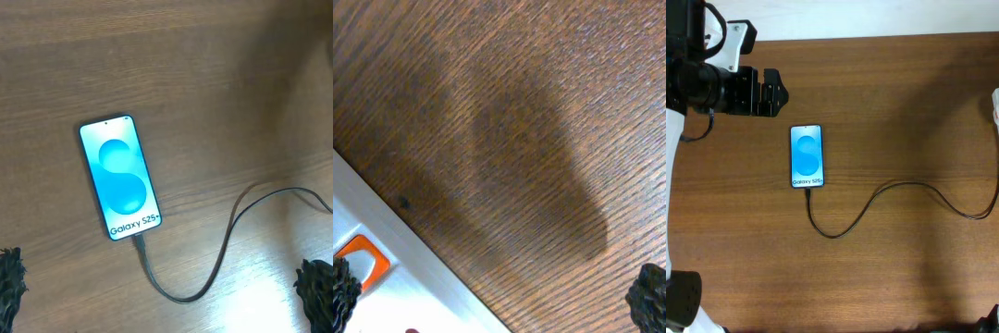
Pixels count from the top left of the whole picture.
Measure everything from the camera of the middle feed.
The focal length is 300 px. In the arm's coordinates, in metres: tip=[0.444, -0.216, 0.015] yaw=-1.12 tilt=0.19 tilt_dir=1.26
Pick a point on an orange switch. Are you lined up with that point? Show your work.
Orange switch: pixel (359, 259)
Where the gripper would land: (503, 235)
Gap right in the picture ≈ -0.048 m
Gap up in the picture ≈ 0.000 m
Picture right, in the arm's axes = (cos(yaw), sin(yaw)) = (cos(-1.12), sin(-1.12)) = (0.436, -0.900)
Picture up, in the arm's axes = (-sin(yaw), cos(yaw)) = (0.900, 0.436)
Move = gap right × picture right + gap up × picture up = -0.048 × (0.436, -0.900) + 0.000 × (0.900, 0.436) = (-0.021, 0.043) m
Target = tip + move = (0.444, -0.216) + (-0.021, 0.043) = (0.423, -0.173) m
Length of the move = √((-0.021)² + 0.043²) = 0.048 m
Lined up (within 0.02 m)? 0.048 ≥ 0.02, so no
